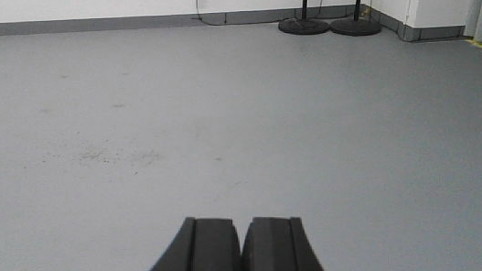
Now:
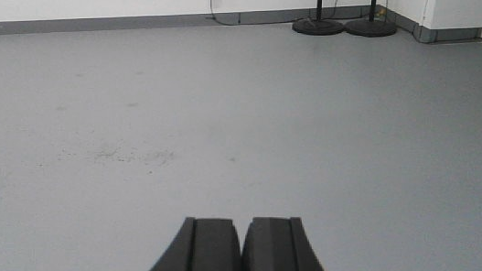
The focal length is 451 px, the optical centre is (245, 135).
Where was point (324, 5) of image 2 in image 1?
[309, 5]
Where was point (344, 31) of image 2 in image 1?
[329, 30]
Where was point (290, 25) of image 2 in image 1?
[276, 24]
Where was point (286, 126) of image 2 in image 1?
[272, 126]
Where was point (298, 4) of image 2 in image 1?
[284, 3]
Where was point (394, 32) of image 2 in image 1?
[379, 31]
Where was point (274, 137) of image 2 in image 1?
[260, 137]
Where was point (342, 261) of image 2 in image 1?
[327, 258]
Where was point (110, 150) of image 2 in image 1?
[95, 152]
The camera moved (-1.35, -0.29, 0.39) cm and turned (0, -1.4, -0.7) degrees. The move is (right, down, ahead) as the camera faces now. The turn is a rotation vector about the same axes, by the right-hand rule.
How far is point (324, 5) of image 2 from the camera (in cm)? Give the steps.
In image 1: (309, 5)
Lens distortion: small
With the camera's turn undone = (309, 5) rotated by (0, 1.4, 0.7) degrees = (322, 5)
Parallax in x = 322 - 324 = -2 px, too small to triangulate
Depth ≈ 369.7 cm
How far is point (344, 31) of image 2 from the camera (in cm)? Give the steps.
In image 1: (329, 30)
Lens distortion: small
With the camera's turn undone = (329, 30) rotated by (0, 1.4, 0.7) degrees = (342, 31)
Parallax in x = 342 - 344 = -2 px, too small to triangulate
Depth ≈ 345.4 cm
